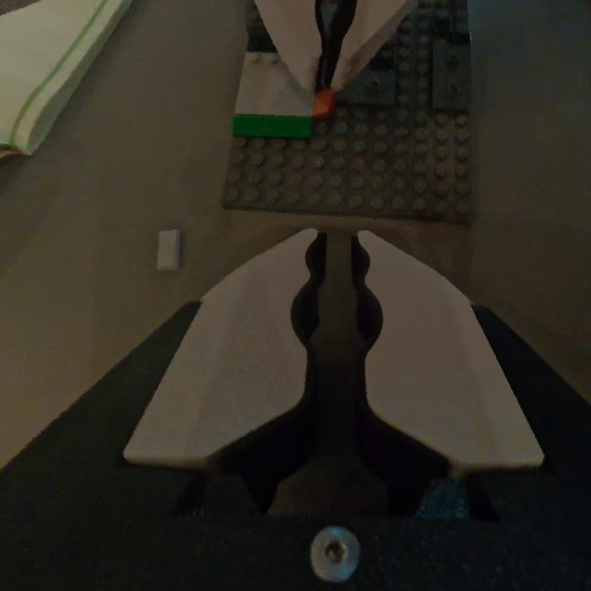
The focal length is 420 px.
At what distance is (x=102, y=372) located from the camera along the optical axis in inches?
6.23

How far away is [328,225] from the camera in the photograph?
0.530 ft

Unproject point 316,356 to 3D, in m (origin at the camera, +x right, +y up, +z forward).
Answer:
(0.009, -0.020, 0.150)

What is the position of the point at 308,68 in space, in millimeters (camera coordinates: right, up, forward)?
(6, 79, 139)

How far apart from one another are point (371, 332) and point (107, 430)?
2.19 inches

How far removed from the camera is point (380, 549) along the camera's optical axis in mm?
51

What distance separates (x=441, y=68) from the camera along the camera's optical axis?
0.545ft

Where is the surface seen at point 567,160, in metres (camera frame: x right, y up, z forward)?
(0.112, 0.056, 0.155)

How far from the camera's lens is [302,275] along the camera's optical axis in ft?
0.340

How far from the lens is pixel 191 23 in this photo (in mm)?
194

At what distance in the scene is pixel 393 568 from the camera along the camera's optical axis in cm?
5.0

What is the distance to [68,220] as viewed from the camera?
0.574 feet

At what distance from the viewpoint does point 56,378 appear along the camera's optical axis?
160mm
